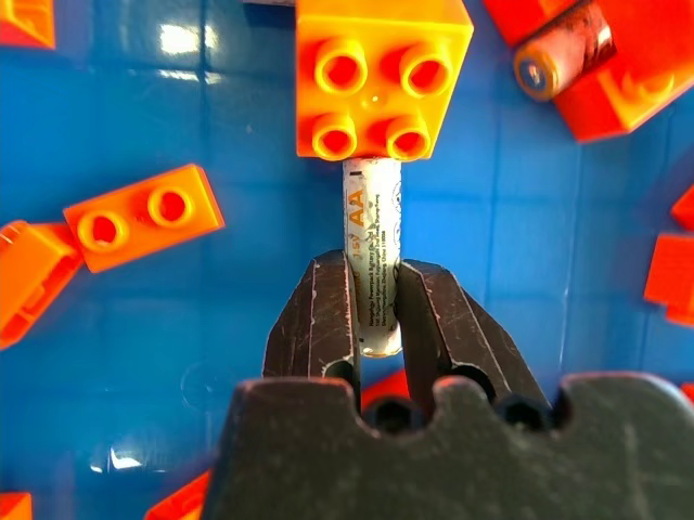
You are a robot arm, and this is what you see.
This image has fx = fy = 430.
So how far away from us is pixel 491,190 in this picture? Pixel 491,190 lies at roughly 11.9 centimetres from the camera.
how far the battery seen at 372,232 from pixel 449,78 Straight-line distance, the battery seen at 372,232 to pixel 449,78: 4.0 centimetres.
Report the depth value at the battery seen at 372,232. The estimated depth of the battery seen at 372,232 from the camera is 10.6 centimetres.
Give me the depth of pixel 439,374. Relative to the camera, pixel 439,374 sits at a depth of 7.0 centimetres.
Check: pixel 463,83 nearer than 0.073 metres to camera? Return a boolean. False
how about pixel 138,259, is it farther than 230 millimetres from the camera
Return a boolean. False
